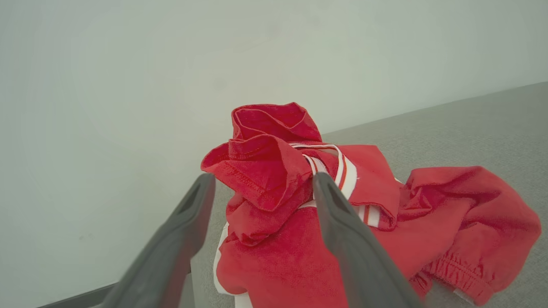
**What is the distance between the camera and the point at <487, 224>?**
6.2in.

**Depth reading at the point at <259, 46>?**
18.3in.

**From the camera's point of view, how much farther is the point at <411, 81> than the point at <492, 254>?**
17.1in.

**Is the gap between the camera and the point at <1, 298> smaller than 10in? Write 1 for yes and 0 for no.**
0

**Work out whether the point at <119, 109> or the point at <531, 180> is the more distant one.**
The point at <119, 109>.

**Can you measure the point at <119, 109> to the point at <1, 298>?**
22.7in.

